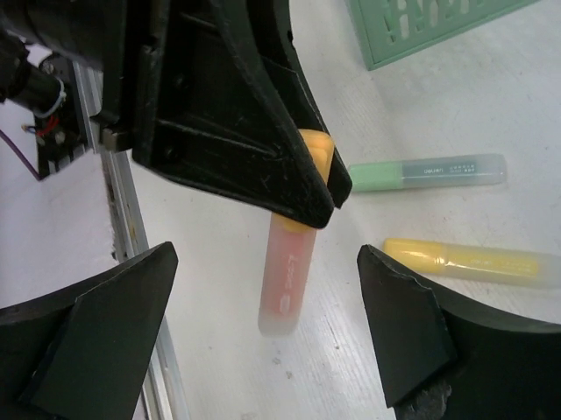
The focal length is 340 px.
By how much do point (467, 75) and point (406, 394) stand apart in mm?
288

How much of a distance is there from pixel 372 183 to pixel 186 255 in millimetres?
203

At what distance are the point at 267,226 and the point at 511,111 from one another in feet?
0.741

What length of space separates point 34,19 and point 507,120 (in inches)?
12.32

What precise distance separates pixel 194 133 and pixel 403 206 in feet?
0.665

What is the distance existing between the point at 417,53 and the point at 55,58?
555mm

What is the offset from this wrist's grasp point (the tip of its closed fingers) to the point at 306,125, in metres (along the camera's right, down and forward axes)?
(0.018, -0.059, 0.011)

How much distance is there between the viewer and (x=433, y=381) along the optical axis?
0.262ft

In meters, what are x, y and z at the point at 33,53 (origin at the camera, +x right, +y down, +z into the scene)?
(-0.428, -0.280, 0.588)

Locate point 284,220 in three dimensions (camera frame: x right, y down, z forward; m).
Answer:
(0.002, 0.002, 0.156)

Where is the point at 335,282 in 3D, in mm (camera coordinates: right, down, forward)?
(46, 57, 292)

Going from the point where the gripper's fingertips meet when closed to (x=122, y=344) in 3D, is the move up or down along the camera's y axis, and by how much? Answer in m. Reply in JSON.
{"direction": "down", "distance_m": 0.022}

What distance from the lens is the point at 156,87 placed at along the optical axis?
12.6cm

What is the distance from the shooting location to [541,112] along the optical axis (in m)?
0.262

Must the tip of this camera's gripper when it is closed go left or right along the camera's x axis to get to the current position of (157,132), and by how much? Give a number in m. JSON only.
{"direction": "left", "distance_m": 0.042}

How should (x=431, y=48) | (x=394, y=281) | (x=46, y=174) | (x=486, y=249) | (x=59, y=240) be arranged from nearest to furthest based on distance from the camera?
(x=394, y=281), (x=486, y=249), (x=431, y=48), (x=59, y=240), (x=46, y=174)

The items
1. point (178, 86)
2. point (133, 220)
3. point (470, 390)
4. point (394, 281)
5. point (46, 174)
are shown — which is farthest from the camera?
point (46, 174)

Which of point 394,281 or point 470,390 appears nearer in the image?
point 470,390

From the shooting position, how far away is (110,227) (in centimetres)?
41.4

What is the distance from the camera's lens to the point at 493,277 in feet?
0.784

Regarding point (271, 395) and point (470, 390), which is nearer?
point (470, 390)

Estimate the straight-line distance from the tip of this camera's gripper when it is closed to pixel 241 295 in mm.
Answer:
186

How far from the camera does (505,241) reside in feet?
0.822

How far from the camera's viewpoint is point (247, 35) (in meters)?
0.121

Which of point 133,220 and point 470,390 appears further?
point 133,220

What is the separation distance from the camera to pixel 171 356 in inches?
13.31

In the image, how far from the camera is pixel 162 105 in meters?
0.130
